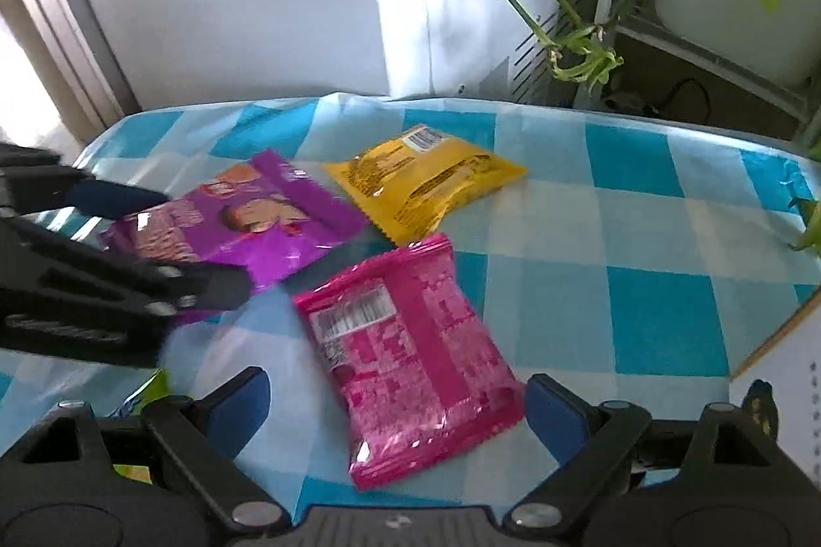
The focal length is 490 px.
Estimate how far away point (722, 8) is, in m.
0.343
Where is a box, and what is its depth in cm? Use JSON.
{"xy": [805, 378], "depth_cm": 10.5}
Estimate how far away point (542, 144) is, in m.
0.265
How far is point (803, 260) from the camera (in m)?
0.200
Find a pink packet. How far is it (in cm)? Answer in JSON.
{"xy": [425, 384], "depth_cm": 16.4}
